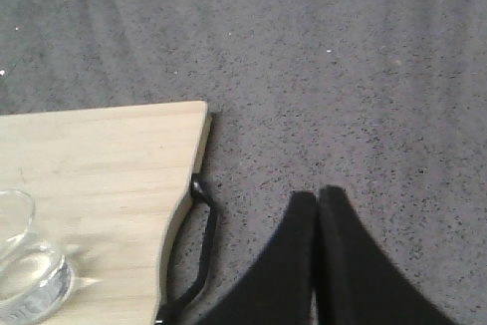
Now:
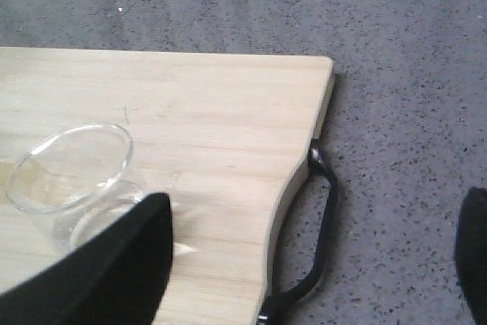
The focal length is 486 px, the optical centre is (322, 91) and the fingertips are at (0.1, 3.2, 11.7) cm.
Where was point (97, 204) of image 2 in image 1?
[8, 257]
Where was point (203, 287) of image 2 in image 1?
[108, 307]
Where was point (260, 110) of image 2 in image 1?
[146, 155]
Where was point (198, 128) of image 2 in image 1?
[91, 178]
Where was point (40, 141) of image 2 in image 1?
out of view
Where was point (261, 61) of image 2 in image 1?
[143, 111]
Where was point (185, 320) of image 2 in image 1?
out of view
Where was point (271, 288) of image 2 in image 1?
[166, 298]
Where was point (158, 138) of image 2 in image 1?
[55, 191]
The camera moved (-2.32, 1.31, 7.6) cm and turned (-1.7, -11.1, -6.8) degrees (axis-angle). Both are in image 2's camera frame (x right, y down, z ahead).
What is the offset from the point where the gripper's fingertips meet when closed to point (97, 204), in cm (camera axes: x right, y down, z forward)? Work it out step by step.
Same point in image 1: (8, 257)
Lens distortion: small, but there's too little parallax to triangulate reliably
Depth by eye ~ 19.9 cm
Right of the camera ~ -9.1 cm
Down from the camera ~ 4.5 cm
Offset = (right, down, depth) - fingertips = (-9.1, 4.5, 19.9) - (0.1, 3.2, 11.7) = (-9.2, 1.3, 8.2) cm
Is that point where the fingertips would close? no
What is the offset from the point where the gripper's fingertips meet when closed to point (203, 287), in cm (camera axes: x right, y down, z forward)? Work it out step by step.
Same point in image 1: (108, 307)
Lens distortion: small
With the camera's turn undone = (108, 307) rotated by (1.7, 11.1, 6.8) degrees = (194, 257)
Disparity in y = 257 - 287 = -30 px
Pixels from centre = 257 - 91 = 166 px
Depth = (focal length * move down - pixels from centre * move ahead) / disparity = (486 * 1.31 - 166 * 7.6) / (-30) = (636.66 - 1261.6) / (-30) = -624.94 / (-30) = 20.8 cm
Right of the camera = (x - centre x) * depth / focal length = (203 - 322) * 20.8 / 486 = -5.1 cm
Down from the camera = (y - centre y) * depth / focal length = (287 - 91) * 20.8 / 486 = 8.4 cm
Offset = (right, down, depth) - fingertips = (-5.1, 8.4, 20.8) - (0.1, 3.2, 11.7) = (-5.2, 5.2, 9.1) cm
Is that point where the fingertips would close? no
